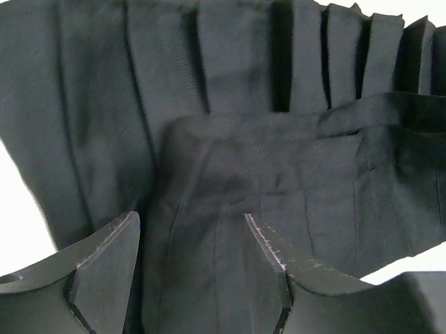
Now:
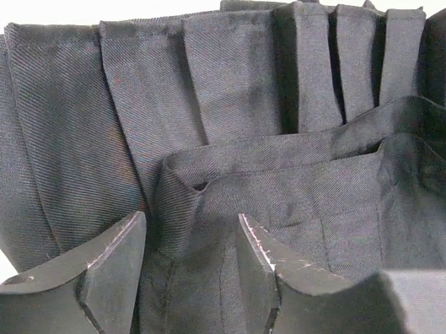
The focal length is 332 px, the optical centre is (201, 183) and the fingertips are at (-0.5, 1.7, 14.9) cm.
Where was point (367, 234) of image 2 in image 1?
[343, 208]
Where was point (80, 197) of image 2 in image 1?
[101, 144]
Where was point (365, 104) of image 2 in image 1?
[348, 94]
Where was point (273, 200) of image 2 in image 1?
[264, 170]
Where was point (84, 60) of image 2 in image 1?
[113, 24]
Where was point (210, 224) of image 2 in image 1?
[209, 181]
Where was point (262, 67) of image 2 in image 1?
[261, 51]
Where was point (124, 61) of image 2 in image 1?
[145, 31]
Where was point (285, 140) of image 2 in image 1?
[277, 118]
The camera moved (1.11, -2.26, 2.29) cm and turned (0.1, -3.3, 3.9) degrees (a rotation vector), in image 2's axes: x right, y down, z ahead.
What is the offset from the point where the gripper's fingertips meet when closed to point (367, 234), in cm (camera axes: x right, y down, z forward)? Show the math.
Same point in image 1: (343, 208)
Lens distortion: small
Without the rotation = (343, 208) rotated by (-0.1, 3.3, -3.9) degrees = (368, 199)
Parallax in y = 199 − 234 = -35 px
Pixels from centre = 199 − 183 = 16 px
Depth = (focal length × move down − pixels from centre × move ahead) ÷ parallax = (332 × (-2.26) − 16 × 2.29) ÷ (-35) = (-750.32 − 36.64) ÷ (-35) = -786.96 ÷ (-35) = 22.5 cm
Right of the camera ≈ 11.4 cm
Down from the camera ≈ 3.5 cm
Offset = (right, down, depth) − fingertips = (11.4, 3.5, 22.5) − (-0.5, 1.7, 14.9) = (11.9, 1.8, 7.6) cm
Is that point where the fingertips would close? no
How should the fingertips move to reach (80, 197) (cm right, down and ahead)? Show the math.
Same point in image 1: (101, 144)
Lens distortion: small
Without the rotation = (101, 144) rotated by (-0.1, 3.3, -3.9) degrees = (119, 151)
Parallax in y = 151 − 197 = -46 px
Pixels from centre = 151 − 183 = -32 px
Depth = (focal length × move down − pixels from centre × move ahead) ÷ parallax = (332 × (-2.26) − (-32) × 2.29) ÷ (-46) = (-750.32 − (-73.28)) ÷ (-46) = -677.04 ÷ (-46) = 14.7 cm
Right of the camera = (x − centre x) × depth ÷ focal length = (80 − 201) × 14.7 ÷ 332 = -5.4 cm
Down from the camera = (y − centre y) × depth ÷ focal length = (197 − 183) × 14.7 ÷ 332 = 0.6 cm
Offset = (right, down, depth) − fingertips = (-5.4, 0.6, 14.7) − (-0.5, 1.7, 14.9) = (-4.9, -1.1, -0.2) cm
Is that point where the fingertips would close? maybe
